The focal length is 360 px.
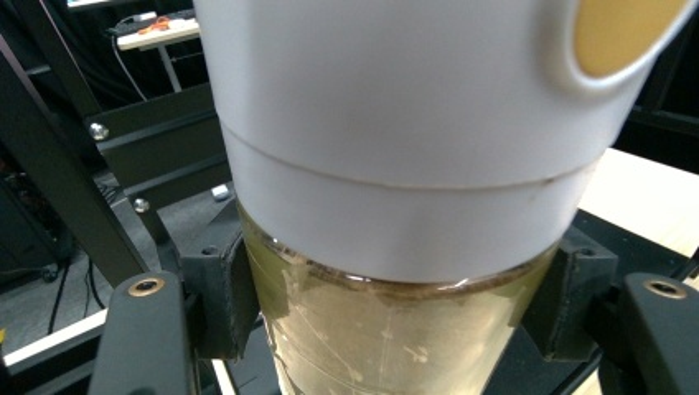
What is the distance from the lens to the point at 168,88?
185.5cm

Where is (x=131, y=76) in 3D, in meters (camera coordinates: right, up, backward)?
(-1.065, 0.593, -1.731)

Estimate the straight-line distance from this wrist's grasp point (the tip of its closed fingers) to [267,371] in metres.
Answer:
0.223

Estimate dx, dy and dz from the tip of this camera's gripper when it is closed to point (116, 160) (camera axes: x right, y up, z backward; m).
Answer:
(-0.134, 0.028, -0.077)

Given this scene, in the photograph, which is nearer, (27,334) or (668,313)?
(668,313)

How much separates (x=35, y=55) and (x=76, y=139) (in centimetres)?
41.5

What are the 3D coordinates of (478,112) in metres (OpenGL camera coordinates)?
(0.015, 0.010, -0.041)

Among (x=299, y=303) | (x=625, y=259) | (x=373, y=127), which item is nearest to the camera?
(x=373, y=127)

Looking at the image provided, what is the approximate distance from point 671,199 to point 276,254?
0.476 metres

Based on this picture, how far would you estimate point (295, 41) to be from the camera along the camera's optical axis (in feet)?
0.131

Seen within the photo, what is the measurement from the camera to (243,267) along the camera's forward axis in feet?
0.259

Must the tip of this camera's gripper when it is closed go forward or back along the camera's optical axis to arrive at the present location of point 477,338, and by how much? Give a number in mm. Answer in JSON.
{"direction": "back", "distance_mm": 47}

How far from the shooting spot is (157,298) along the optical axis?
6.4 cm

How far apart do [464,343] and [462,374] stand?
0.012 metres

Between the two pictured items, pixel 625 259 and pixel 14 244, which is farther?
pixel 14 244

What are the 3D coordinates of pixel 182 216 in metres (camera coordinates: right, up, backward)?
(-0.755, -0.083, -1.608)

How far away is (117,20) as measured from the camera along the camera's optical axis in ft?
5.195

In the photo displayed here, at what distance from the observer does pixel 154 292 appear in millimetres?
66

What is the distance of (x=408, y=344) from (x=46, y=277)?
1.730m

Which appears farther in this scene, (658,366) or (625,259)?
(625,259)

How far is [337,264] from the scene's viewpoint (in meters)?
0.057

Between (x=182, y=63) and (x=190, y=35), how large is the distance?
0.499 meters

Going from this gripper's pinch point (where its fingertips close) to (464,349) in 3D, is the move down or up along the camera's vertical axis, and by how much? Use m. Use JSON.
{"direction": "down", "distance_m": 0.021}

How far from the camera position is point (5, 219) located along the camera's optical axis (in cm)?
121.1

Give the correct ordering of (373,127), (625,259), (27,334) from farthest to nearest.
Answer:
(27,334), (625,259), (373,127)

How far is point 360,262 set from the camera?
0.055m

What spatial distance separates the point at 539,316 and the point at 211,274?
0.239 feet
